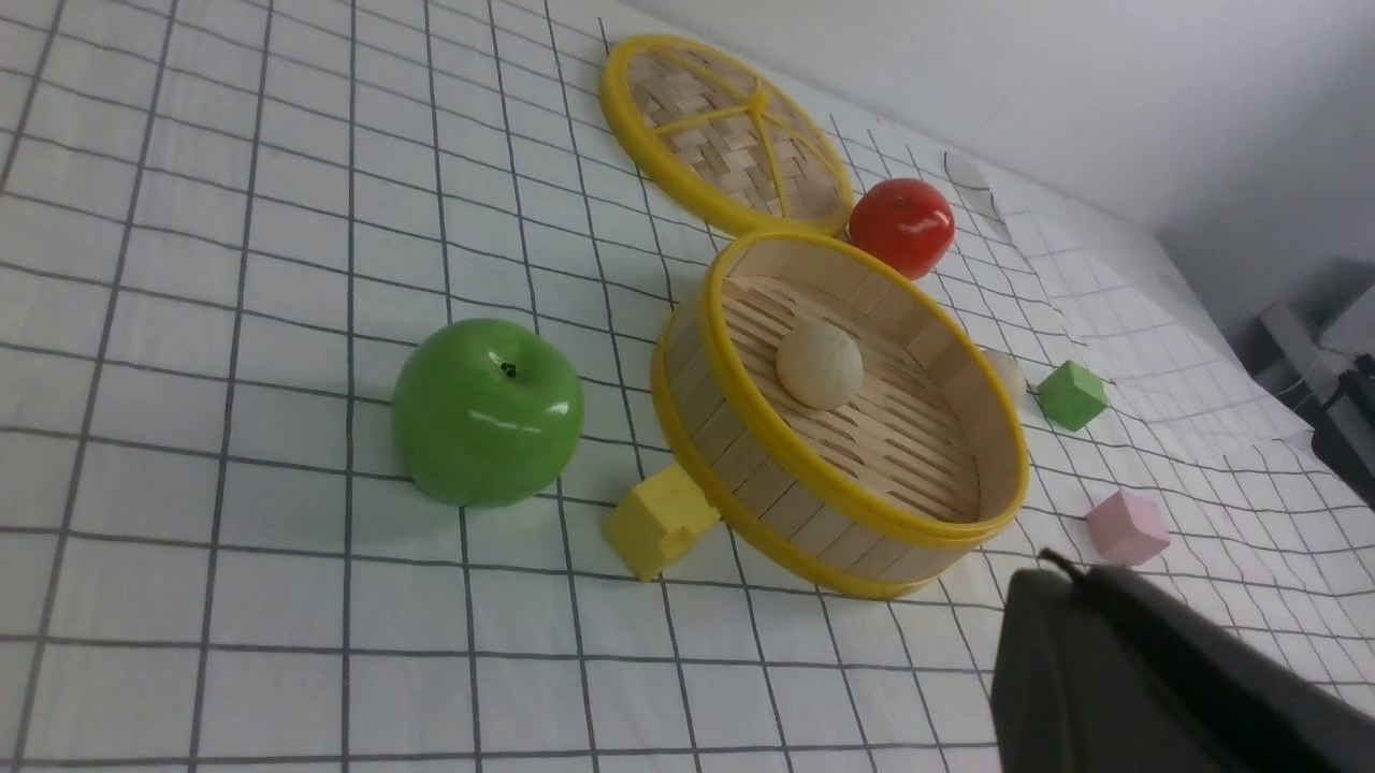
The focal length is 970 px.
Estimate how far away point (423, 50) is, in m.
0.635
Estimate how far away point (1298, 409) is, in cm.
116.4
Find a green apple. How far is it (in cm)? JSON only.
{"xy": [489, 388], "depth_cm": 38.9}
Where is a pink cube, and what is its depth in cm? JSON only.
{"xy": [1129, 529], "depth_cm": 66.8}
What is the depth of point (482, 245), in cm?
54.5
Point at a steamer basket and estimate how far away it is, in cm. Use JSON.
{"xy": [823, 473], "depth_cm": 45.9}
